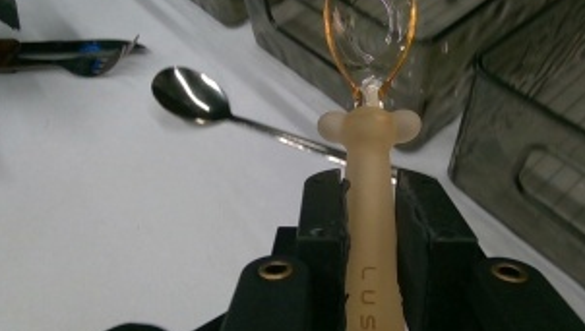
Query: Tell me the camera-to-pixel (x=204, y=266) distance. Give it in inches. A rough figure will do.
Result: 8 inches
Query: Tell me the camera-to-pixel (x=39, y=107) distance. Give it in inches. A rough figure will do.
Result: 12 inches
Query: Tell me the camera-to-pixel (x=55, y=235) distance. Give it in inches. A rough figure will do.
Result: 9 inches
